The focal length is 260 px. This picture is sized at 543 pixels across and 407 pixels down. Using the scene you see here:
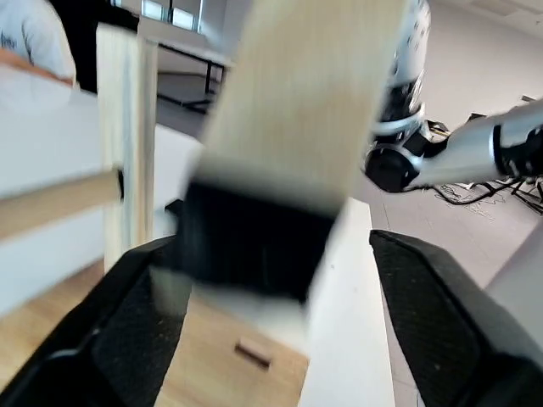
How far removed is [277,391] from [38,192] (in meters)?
0.22

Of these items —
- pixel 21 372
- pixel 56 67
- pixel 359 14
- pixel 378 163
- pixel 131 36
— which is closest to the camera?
pixel 21 372

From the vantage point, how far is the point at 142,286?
0.204 feet

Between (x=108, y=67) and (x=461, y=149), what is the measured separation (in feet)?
1.10

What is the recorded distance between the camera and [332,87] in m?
0.07

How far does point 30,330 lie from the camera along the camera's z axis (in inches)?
7.51

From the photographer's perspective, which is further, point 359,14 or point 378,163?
point 378,163

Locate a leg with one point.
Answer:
(297, 111)

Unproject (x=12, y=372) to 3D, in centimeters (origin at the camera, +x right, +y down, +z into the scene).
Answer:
(-17.8, 10.1, 16.6)

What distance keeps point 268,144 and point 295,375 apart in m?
0.22

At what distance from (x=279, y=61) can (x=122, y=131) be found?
147mm

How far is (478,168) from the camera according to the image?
0.28 meters

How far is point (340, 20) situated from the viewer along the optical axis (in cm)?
7.4

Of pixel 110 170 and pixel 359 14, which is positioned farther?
pixel 110 170

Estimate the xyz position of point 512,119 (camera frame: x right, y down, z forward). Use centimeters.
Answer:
(23.7, -10.3, 26.0)

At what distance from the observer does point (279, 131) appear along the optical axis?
0.244 feet

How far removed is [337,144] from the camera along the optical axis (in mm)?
76

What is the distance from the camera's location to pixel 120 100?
16.6 centimetres
